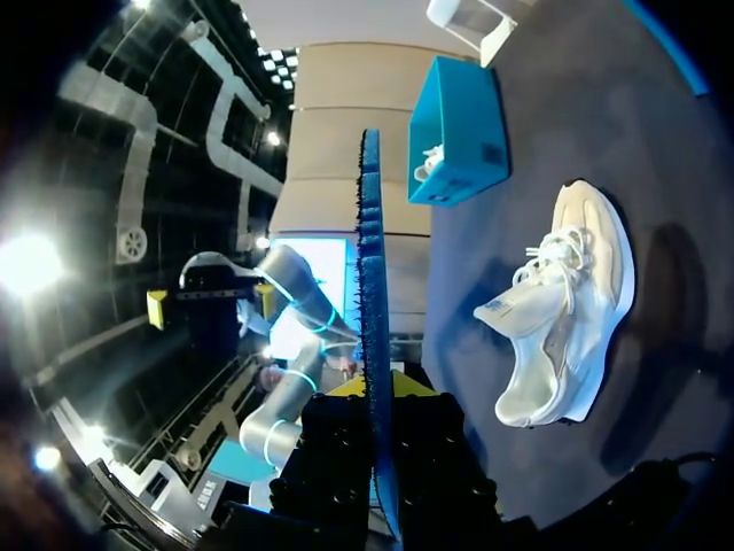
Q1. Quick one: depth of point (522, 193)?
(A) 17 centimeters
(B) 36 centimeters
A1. B

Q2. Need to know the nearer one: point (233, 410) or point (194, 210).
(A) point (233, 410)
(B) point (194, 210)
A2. B

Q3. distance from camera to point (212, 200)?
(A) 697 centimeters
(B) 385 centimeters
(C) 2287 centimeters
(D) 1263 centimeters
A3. B

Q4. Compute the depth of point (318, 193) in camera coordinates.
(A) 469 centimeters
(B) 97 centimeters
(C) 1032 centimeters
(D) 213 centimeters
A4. D

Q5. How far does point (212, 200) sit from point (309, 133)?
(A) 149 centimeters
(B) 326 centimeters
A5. B

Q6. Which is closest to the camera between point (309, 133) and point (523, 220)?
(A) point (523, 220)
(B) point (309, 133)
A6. A

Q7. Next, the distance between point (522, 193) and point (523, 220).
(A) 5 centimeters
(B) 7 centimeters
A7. A

